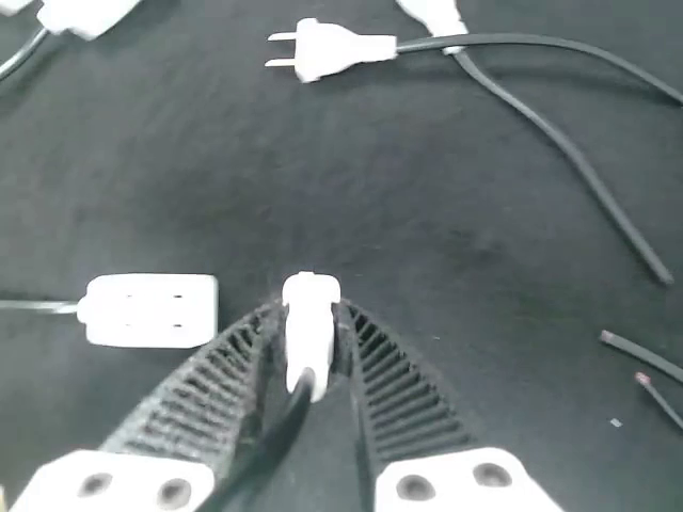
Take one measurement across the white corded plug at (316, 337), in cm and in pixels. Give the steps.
True span ≈ 1.2 cm
Edges: (285, 337), (334, 337)
Span in pixels = 334 - 285 = 49 px
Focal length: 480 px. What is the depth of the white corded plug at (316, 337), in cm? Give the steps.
Depth = focal length × true span / span in pixels = 480 × 1.2 / 49 = 11.8 cm
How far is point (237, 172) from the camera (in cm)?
21.3
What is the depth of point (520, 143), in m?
0.21
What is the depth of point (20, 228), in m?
0.22
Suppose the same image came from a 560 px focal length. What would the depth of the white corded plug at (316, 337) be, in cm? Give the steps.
Depth = focal length × true span / span in pixels = 560 × 1.2 / 49 = 13.7 cm
